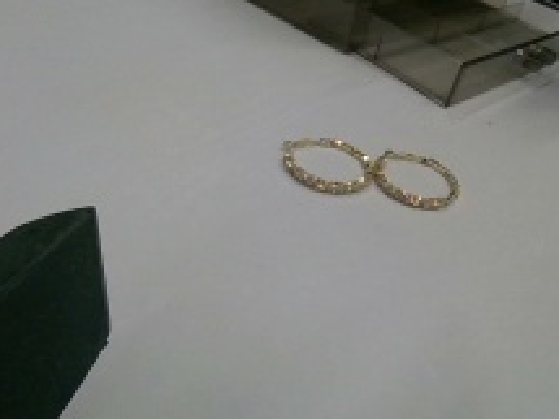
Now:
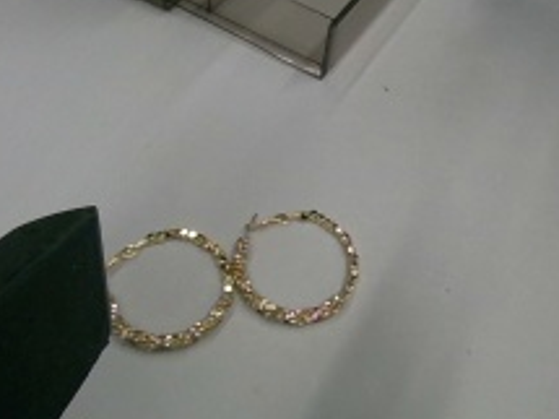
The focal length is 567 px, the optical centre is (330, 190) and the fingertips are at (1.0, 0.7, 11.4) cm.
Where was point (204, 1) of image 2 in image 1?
[373, 54]
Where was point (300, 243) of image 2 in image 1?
[419, 172]
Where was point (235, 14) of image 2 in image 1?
[393, 65]
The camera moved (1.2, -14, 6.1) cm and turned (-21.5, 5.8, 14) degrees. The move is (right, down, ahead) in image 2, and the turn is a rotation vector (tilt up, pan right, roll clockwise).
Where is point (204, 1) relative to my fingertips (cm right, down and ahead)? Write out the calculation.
Same point in image 1: (373, 54)
Lens distortion: small
Without the rotation = (373, 54) rotated by (21.5, -5.8, -14) degrees = (248, -205)
Disparity in y = -205 − 1 = -206 px
Pixels from centre = -205 − 190 = -395 px
Depth = (focal length × move down − pixels from centre × move ahead) / disparity = (567 × (-14) − (-395) × 6.1) / (-206) = (-7938 − (-2409.5)) / (-206) = -5528.5 / (-206) = 26.8 cm
Right of the camera = (x − centre x) × depth / focal length = (204 − 330) × 26.8 / 567 = -6.0 cm
Down from the camera = (y − centre y) × depth / focal length = (1 − 190) × 26.8 / 567 = -8.9 cm
Offset = (right, down, depth) − fingertips = (-6.0, -8.9, 26.8) − (1.0, 0.7, 11.4) = (-7.0, -9.6, 15.4) cm
Between the fingers? no
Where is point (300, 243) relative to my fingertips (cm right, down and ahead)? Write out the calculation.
Same point in image 1: (419, 172)
Lens distortion: small
Without the rotation = (419, 172) rotated by (21.5, -5.8, -14) degrees = (331, -67)
Disparity in y = -67 − 243 = -310 px
Pixels from centre = -67 − 190 = -257 px
Depth = (focal length × move down − pixels from centre × move ahead) / disparity = (567 × (-14) − (-257) × 6.1) / (-310) = (-7938 − (-1567.7)) / (-310) = -6370.3 / (-310) = 20.5 cm
Right of the camera = (x − centre x) × depth / focal length = (300 − 330) × 20.5 / 567 = -1.1 cm
Down from the camera = (y − centre y) × depth / focal length = (243 − 190) × 20.5 / 567 = 1.9 cm
Offset = (right, down, depth) − fingertips = (-1.1, 1.9, 20.5) − (1.0, 0.7, 11.4) = (-2.1, 1.2, 9.1) cm
Between the fingers? no
